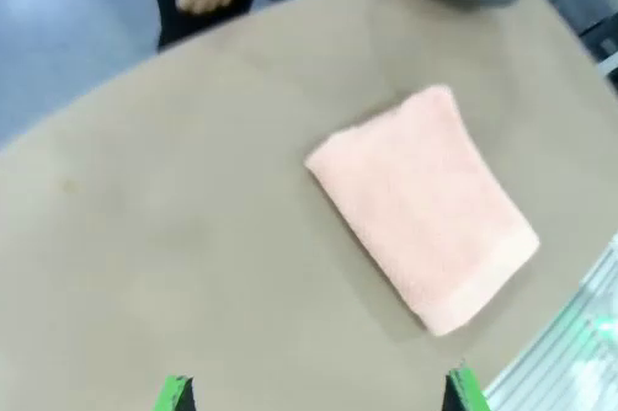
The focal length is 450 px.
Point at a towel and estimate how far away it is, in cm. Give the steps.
Pixel: (424, 203)
Edge pixels: (372, 120), (496, 293)
Span in pixels = √((496 - 372)² + (293 - 120)²) = 213 px
Real span ≈ 24.8 cm
Depth = focal length · real span / span in pixels = 450 · 24.8 / 213 = 52.4 cm
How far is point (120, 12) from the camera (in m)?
1.422
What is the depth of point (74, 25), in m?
1.367
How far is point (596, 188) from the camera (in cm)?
67.5
